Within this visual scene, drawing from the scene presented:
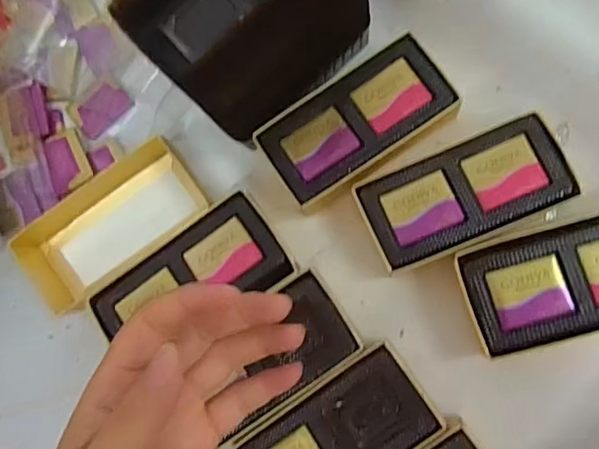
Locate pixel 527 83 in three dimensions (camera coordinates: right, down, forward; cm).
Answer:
(14.4, -8.9, 32.6)

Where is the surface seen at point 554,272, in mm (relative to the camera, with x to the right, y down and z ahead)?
(136, 26, 276)

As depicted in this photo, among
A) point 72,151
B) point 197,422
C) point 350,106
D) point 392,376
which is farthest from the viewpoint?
point 72,151

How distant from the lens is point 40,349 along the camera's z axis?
1.183 ft

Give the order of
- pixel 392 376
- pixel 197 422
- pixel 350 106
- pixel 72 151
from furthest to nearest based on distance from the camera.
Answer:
pixel 72 151, pixel 350 106, pixel 392 376, pixel 197 422

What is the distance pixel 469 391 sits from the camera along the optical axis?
305mm

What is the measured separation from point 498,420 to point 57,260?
28.2 centimetres

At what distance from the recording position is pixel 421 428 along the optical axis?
0.28 m

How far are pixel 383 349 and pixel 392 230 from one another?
0.07 m

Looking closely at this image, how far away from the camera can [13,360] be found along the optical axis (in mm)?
363

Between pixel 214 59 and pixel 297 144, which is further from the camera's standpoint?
pixel 297 144

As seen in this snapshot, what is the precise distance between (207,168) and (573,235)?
22.7 centimetres

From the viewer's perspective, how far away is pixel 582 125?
31.7 cm

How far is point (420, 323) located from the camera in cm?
31.6

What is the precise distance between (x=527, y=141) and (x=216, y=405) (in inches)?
8.50

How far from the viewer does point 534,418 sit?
11.70 inches

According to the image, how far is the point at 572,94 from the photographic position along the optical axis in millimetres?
320

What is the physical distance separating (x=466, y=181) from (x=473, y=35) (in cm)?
11.0

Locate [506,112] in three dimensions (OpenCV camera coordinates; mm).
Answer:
(129, -70, 322)

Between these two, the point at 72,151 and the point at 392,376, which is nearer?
the point at 392,376

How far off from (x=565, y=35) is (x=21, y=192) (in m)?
0.37

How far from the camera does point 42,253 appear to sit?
13.21 inches

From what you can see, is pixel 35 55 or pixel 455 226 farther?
pixel 35 55
